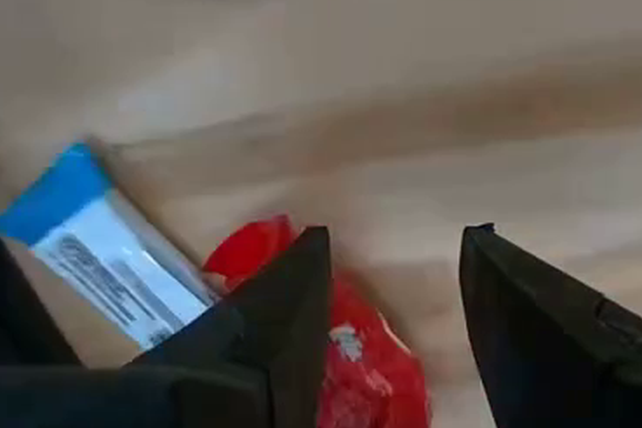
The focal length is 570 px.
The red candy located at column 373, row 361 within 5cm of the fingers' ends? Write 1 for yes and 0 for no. 1
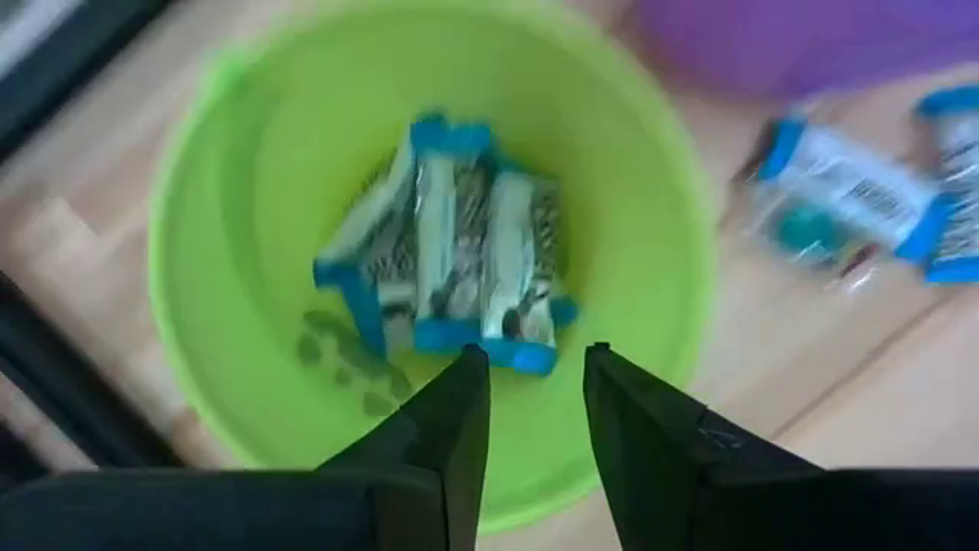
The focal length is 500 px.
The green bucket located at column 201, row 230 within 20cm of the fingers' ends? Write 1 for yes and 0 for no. 1
